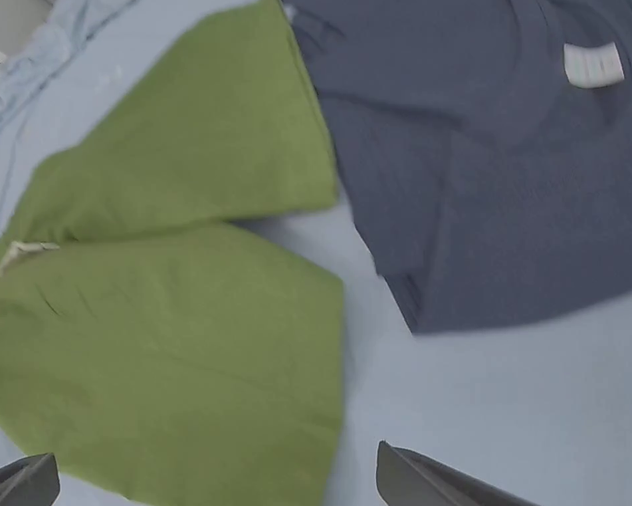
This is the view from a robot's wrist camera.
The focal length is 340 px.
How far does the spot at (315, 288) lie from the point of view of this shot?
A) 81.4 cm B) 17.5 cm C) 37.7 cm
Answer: B) 17.5 cm
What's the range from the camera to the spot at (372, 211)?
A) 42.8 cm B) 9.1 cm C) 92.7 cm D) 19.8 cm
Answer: D) 19.8 cm
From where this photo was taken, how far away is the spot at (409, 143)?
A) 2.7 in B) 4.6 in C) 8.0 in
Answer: C) 8.0 in
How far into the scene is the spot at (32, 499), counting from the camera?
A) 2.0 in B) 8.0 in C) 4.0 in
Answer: A) 2.0 in
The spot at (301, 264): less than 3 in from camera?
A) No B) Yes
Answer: A) No
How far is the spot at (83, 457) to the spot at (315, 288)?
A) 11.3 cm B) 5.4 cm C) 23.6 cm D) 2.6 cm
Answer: C) 23.6 cm
